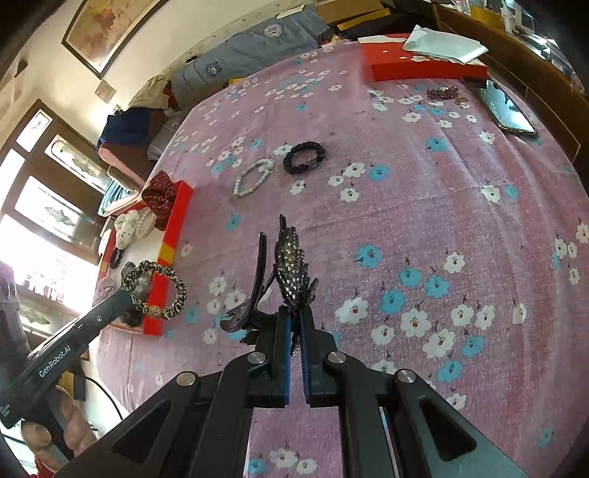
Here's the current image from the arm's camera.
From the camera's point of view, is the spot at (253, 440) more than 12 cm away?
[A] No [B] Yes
[B]

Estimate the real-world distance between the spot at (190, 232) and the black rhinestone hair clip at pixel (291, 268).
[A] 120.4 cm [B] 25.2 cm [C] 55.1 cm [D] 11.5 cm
[B]

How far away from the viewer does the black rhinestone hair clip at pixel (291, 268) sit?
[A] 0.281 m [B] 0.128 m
[B]

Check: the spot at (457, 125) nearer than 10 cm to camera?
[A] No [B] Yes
[A]

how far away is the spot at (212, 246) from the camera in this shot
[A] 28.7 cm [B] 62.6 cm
[A]

